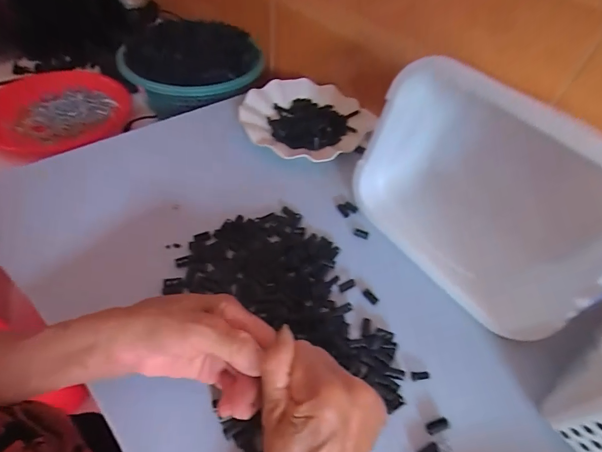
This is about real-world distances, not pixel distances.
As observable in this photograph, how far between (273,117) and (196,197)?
0.584ft

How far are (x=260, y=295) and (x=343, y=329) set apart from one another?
8.8cm

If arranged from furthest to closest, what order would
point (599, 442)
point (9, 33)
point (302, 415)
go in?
point (9, 33)
point (599, 442)
point (302, 415)

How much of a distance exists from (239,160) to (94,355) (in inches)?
12.68

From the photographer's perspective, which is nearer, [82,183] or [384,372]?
[384,372]

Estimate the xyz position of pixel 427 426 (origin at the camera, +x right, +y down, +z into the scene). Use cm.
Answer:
(10.5, 16.6, 28.9)

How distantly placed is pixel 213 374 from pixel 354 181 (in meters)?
0.258

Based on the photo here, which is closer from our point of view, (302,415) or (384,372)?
(302,415)

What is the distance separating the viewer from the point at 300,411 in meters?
0.205

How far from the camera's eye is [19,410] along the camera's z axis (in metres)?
0.357

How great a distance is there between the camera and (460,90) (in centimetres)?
33.7

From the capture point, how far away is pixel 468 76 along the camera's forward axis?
0.325m

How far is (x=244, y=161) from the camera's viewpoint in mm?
503

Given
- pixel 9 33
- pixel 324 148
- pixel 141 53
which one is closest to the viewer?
pixel 324 148

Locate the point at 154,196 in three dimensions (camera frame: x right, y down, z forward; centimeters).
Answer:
(-24.2, -4.9, 57.5)

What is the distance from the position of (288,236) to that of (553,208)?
28.8 centimetres

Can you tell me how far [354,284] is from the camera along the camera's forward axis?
0.368m

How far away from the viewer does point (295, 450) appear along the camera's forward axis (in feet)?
0.655

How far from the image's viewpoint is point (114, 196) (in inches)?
22.57

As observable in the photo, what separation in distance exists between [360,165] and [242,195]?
211 millimetres

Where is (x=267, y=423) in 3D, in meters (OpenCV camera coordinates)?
(-0.020, 0.121, 0.213)

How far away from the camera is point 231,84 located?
21.67 inches

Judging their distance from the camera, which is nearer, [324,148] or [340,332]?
[340,332]
